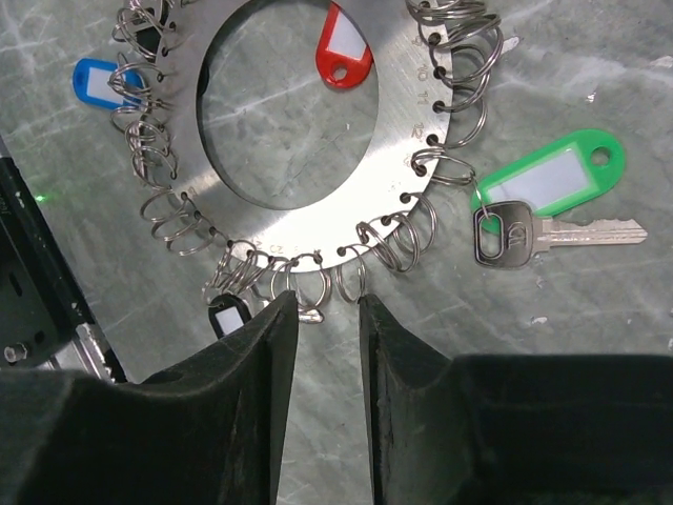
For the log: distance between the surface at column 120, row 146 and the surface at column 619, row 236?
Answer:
22.7cm
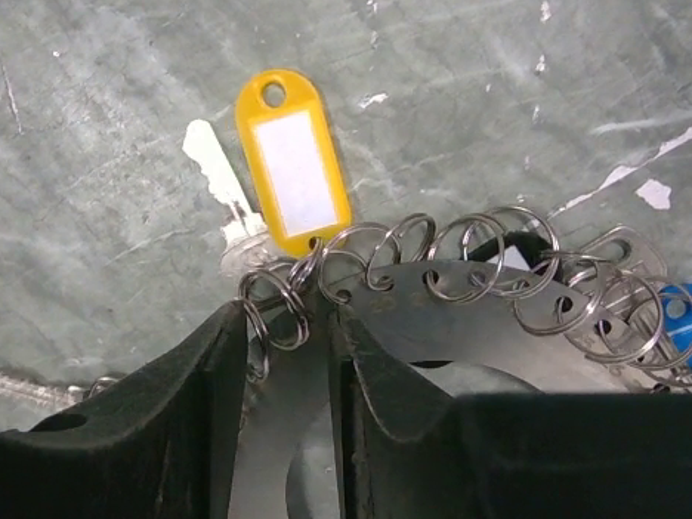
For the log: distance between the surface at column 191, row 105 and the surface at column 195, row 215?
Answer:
2.9cm
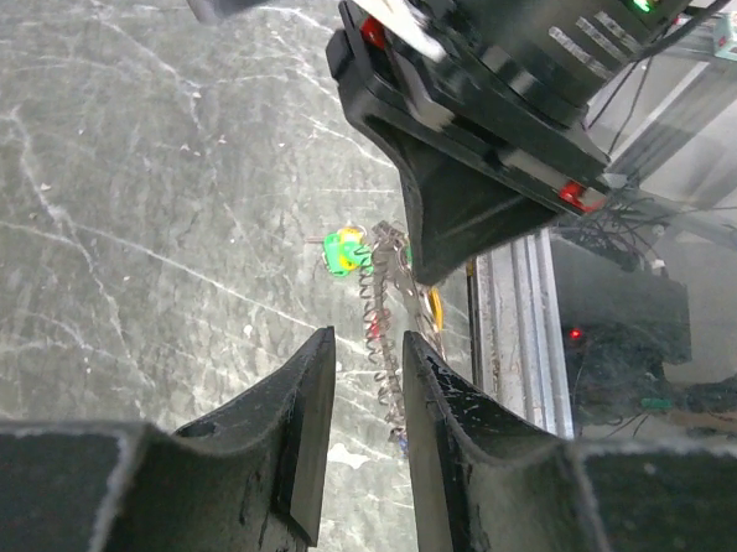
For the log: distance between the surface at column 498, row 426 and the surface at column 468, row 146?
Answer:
10.4cm
